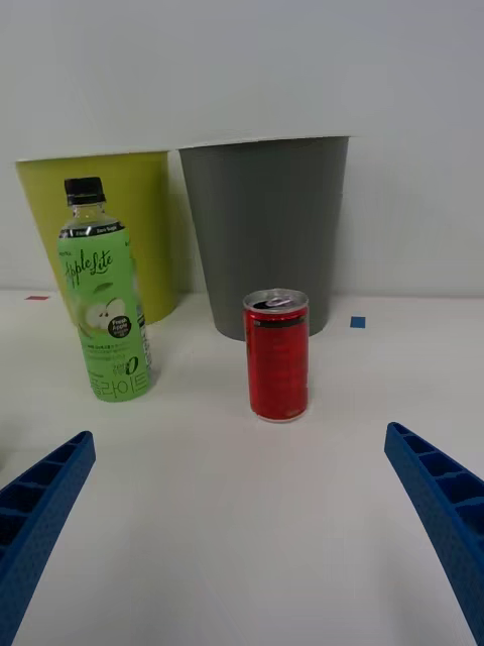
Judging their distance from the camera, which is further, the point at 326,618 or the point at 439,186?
the point at 439,186

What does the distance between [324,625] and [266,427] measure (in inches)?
6.23

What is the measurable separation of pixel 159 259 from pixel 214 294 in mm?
111

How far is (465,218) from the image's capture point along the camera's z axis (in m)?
0.543

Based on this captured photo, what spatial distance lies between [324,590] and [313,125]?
0.530 meters

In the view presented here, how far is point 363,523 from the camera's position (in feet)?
0.804

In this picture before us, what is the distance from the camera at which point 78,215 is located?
0.340 m

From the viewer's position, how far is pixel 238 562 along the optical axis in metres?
0.227

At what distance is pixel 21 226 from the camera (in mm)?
717

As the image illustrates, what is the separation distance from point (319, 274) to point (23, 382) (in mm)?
360

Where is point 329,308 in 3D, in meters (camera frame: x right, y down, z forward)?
(0.119, -0.021, 0.534)

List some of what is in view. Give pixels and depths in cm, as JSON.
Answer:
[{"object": "gray bin", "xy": [265, 233], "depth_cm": 42.7}, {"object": "light green bin", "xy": [151, 222], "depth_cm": 52.5}, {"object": "bright green bottle", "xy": [104, 296], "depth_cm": 34.6}, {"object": "red can", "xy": [276, 356], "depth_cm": 31.6}]

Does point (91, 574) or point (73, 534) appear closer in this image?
point (91, 574)

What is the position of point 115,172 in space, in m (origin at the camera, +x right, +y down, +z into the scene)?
(-0.148, -0.179, 0.465)

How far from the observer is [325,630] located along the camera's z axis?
191mm

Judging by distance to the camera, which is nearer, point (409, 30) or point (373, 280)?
point (409, 30)

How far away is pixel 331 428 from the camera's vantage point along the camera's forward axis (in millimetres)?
332

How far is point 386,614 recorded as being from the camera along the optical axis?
196 millimetres
